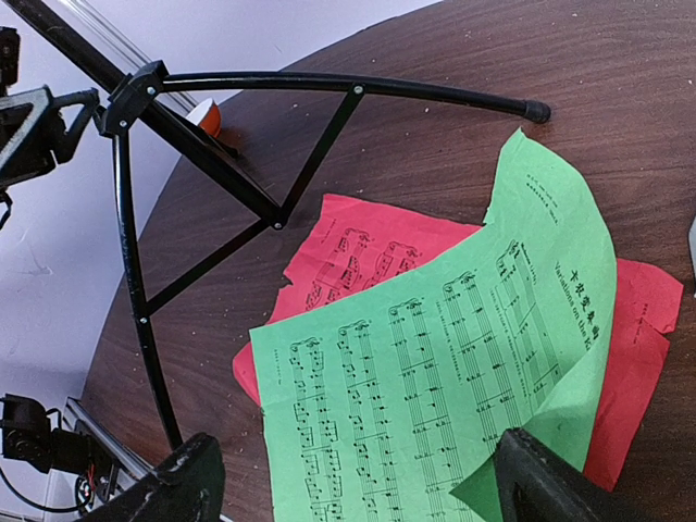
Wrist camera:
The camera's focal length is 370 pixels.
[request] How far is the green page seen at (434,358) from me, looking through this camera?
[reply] 229 millimetres.
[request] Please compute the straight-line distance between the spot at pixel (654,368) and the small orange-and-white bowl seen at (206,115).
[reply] 707 millimetres.
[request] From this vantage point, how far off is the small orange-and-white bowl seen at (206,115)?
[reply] 606 millimetres.
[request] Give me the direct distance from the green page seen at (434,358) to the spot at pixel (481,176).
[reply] 149 millimetres.
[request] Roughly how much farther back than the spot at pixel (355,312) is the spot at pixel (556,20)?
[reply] 43 millimetres.
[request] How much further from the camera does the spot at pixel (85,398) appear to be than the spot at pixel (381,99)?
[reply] 85 millimetres.
